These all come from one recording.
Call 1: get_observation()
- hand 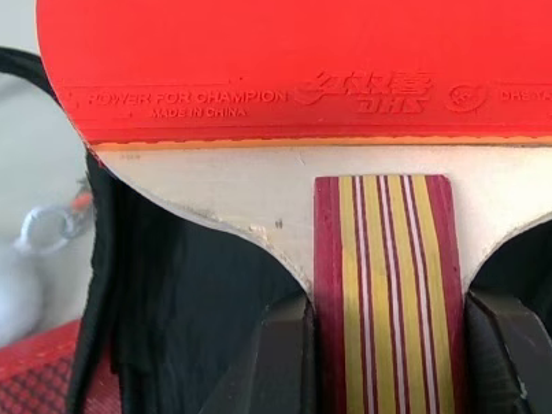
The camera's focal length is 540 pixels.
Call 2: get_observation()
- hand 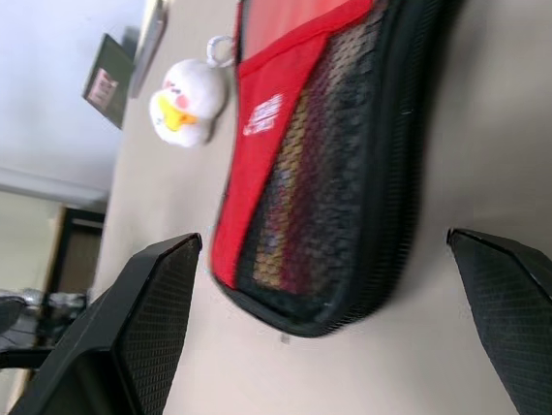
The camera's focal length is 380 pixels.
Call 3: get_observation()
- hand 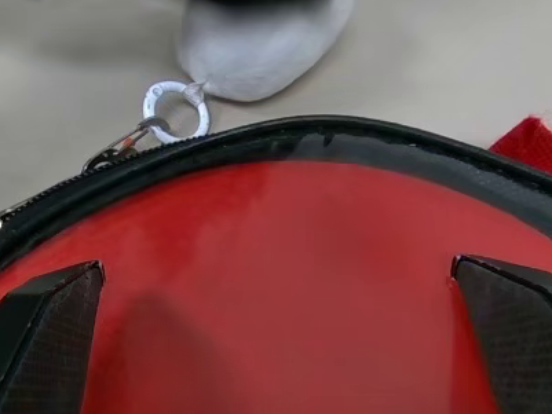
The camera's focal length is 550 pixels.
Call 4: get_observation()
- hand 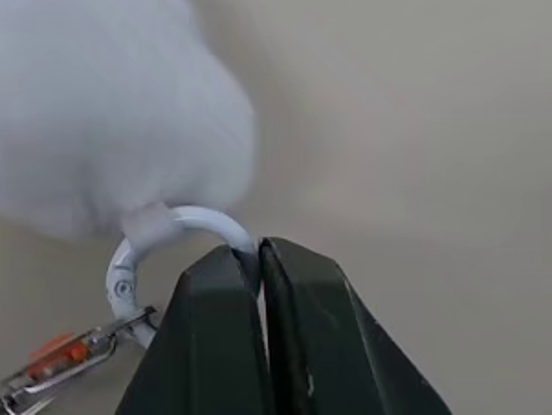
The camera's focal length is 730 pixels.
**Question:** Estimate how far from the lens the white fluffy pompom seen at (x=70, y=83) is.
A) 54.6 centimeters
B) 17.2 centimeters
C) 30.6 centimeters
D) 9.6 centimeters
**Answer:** D) 9.6 centimeters

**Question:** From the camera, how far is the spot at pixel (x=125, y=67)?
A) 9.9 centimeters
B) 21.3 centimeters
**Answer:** A) 9.9 centimeters

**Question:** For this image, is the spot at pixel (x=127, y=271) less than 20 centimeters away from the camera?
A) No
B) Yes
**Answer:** B) Yes

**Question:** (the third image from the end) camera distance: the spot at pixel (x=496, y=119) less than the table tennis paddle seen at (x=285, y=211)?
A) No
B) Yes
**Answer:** B) Yes

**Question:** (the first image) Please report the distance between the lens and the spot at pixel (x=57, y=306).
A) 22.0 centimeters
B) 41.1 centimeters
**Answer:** A) 22.0 centimeters

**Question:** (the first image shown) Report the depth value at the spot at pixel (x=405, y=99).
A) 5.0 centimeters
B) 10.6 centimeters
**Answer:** B) 10.6 centimeters

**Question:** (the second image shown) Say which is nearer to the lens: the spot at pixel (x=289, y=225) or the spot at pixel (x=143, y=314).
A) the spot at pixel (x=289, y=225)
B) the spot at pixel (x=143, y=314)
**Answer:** B) the spot at pixel (x=143, y=314)

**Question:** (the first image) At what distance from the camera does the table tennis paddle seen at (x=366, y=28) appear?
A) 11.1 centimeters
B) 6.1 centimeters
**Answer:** A) 11.1 centimeters

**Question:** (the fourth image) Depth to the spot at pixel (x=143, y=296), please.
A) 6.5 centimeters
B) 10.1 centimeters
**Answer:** B) 10.1 centimeters

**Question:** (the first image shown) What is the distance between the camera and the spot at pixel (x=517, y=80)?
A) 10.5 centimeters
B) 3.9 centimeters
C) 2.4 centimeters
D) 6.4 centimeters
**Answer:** A) 10.5 centimeters

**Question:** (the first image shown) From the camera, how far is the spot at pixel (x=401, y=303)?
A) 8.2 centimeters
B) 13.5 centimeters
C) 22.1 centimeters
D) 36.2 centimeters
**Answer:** A) 8.2 centimeters

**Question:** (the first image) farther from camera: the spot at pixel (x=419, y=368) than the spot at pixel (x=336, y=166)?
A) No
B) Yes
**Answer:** A) No

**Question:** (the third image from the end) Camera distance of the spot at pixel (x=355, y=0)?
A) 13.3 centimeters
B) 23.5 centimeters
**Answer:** A) 13.3 centimeters

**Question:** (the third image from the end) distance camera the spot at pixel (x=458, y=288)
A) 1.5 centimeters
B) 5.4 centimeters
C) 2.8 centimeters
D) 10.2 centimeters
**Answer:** D) 10.2 centimeters

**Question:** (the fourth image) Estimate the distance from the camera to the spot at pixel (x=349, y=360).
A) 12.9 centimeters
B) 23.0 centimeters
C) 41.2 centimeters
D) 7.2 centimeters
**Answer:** D) 7.2 centimeters

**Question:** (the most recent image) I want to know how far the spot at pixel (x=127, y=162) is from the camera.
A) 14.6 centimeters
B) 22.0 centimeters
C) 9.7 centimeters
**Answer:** C) 9.7 centimeters

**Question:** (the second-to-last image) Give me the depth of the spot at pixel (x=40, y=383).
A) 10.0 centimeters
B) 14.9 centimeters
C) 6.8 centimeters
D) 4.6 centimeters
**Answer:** C) 6.8 centimeters

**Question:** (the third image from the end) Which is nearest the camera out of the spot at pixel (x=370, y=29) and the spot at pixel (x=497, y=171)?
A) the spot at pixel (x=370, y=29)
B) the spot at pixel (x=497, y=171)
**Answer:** B) the spot at pixel (x=497, y=171)

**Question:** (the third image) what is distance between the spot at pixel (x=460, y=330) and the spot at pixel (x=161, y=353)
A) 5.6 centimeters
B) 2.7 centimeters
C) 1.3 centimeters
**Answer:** A) 5.6 centimeters

